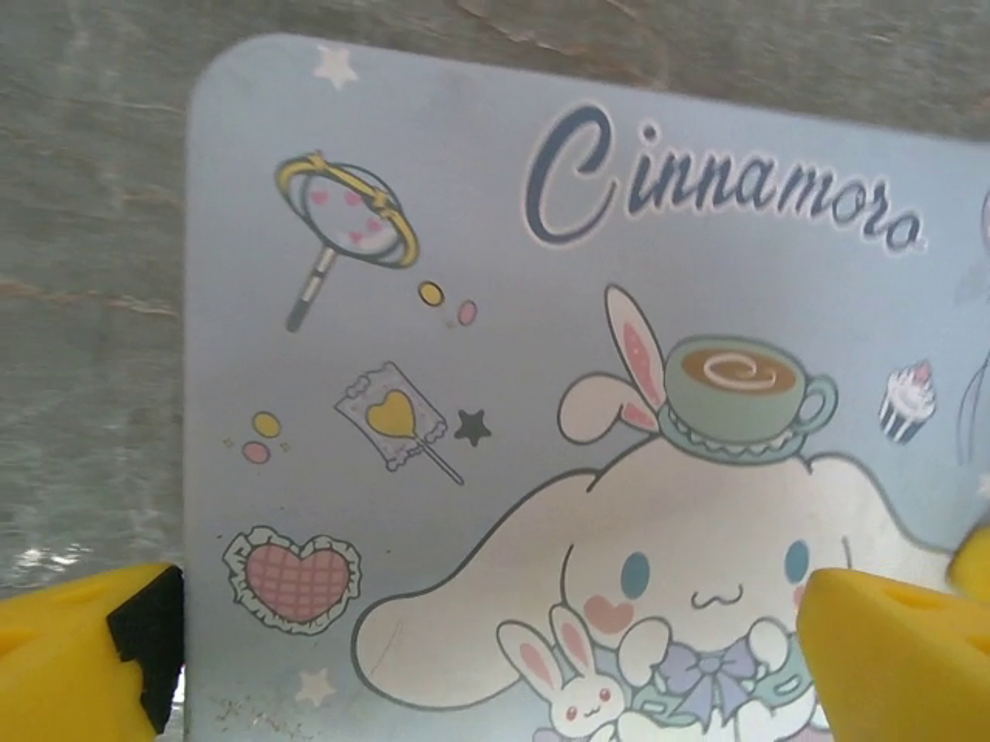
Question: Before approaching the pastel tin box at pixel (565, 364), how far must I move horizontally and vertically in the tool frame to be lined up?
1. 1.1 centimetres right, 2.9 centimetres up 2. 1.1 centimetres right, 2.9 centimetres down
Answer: 1

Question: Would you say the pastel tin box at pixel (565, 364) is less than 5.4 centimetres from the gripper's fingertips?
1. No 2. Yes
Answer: 2

